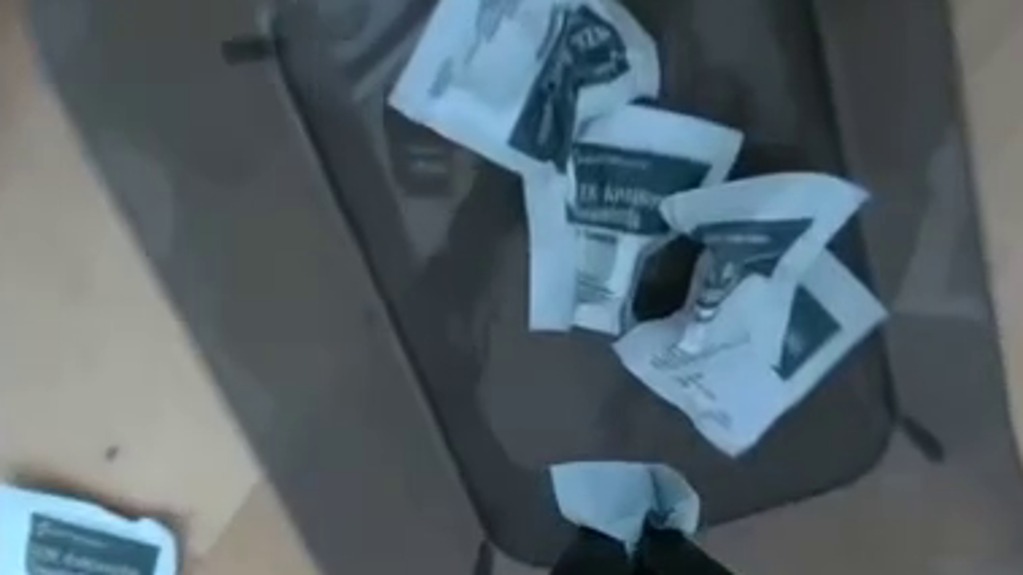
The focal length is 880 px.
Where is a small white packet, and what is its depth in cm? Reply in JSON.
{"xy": [538, 58], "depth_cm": 19.3}
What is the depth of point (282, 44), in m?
0.199
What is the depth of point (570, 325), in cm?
22.4
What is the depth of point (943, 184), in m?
0.212
